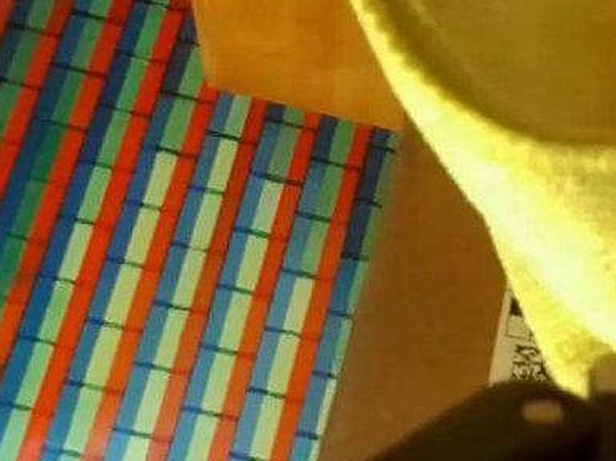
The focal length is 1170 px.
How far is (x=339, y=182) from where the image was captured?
84.0 cm

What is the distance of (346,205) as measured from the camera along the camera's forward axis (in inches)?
32.93

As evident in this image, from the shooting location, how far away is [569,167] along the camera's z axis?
160mm

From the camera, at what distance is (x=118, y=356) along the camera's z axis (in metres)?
0.794

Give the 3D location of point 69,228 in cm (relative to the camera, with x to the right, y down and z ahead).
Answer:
(-15.3, -0.3, 80.9)

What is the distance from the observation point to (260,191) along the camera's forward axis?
0.831 m

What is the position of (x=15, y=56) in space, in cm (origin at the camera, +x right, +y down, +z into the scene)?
(-19.5, -12.0, 83.6)

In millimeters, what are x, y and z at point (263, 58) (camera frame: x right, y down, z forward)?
(-21, -85, 582)

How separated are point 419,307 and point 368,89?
0.191m

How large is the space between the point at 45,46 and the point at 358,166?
0.229m

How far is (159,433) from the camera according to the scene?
30.98 inches

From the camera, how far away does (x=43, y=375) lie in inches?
30.88

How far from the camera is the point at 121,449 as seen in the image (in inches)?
30.78

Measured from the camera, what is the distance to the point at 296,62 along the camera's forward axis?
579 mm

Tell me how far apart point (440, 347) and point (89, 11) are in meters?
0.515
